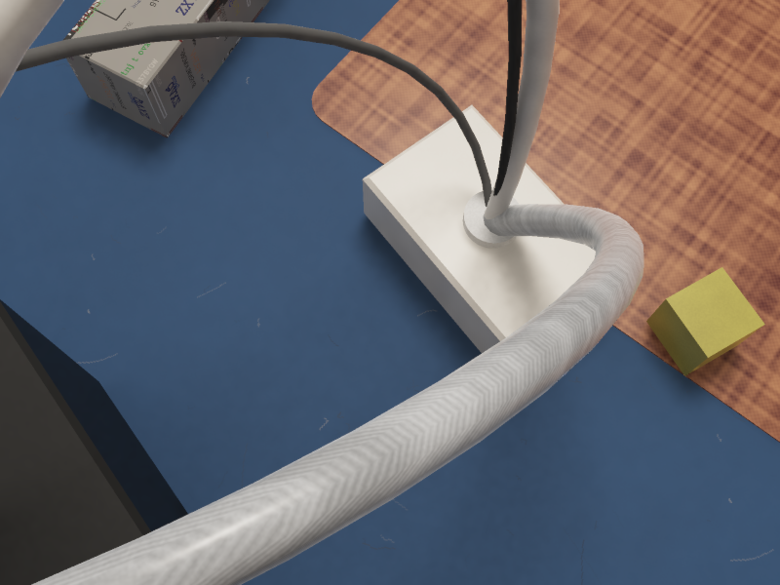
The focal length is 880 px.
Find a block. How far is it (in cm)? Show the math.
Position in the image: (704, 321)
Edge pixels: (665, 347), (741, 294)
Size in pixels = √((741 − 665)² + (347 − 294)²) = 93 px
Real size ≈ 3.7 cm
Depth = focal length × real size ÷ size in pixels = 880 × 3.7 ÷ 93 = 35.0 cm
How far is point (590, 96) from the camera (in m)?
0.402
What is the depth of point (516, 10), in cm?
19.8
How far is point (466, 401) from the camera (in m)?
0.138
